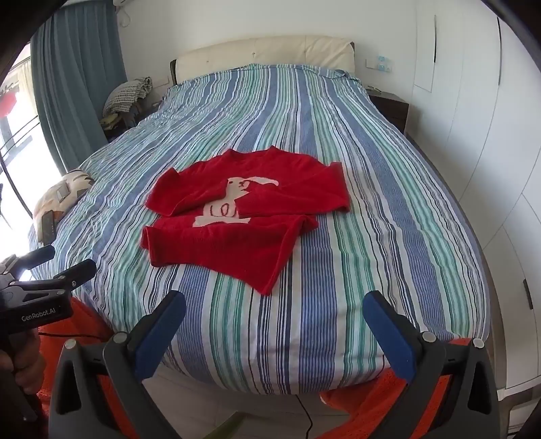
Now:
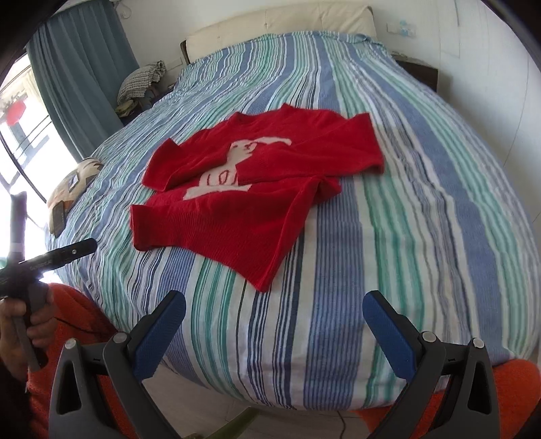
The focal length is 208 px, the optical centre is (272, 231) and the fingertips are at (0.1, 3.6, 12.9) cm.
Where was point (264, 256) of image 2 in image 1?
[266, 271]
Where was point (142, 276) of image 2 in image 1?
[159, 288]
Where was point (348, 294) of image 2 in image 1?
[324, 296]
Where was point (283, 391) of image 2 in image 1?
[283, 369]
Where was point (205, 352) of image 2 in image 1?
[221, 345]
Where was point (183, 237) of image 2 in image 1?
[197, 257]
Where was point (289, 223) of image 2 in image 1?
[283, 249]
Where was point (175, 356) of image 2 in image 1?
[190, 354]
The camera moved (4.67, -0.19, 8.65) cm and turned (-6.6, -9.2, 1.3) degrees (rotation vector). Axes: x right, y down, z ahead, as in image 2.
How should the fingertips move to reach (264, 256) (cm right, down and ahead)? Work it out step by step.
Match in image 1: (266, 271)
Lens distortion: small
Without the rotation = (266, 271) rotated by (6.6, 9.2, -1.3) degrees = (300, 247)
Disparity in x = 300 − 264 = 36 px
Pixels from centre = 300 − 272 = 28 px
Depth = (focal length × move right − pixels from centre × move ahead) ÷ disparity = (208 × 4.67 − 28 × 8.65) ÷ 36 = (971.36 − 242.2) ÷ 36 = 729.16 ÷ 36 = 20.3 cm
Right of the camera = (x − centre x) × depth ÷ focal length = (264 − 272) × 20.3 ÷ 208 = -0.8 cm
Down from the camera = (y − centre y) × depth ÷ focal length = (256 − 231) × 20.3 ÷ 208 = 2.4 cm
From the fingertips = (right, down, depth) − fingertips = (-0.8, 2.4, 20.3) − (0.1, 3.6, 12.9) = (-0.9, -1.2, 7.4) cm
Would closing now pinch that exact spot? no
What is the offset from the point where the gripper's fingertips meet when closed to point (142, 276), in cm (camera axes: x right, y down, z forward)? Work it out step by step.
Match in image 1: (159, 288)
Lens distortion: too large to triangulate
Depth by eye ≈ 24.1 cm
Right of the camera ≈ -17.8 cm
Down from the camera ≈ 6.1 cm
From the fingertips = (right, down, depth) − fingertips = (-17.8, 6.1, 24.1) − (0.1, 3.6, 12.9) = (-17.9, 2.5, 11.2) cm
Would closing now pinch that exact spot? no
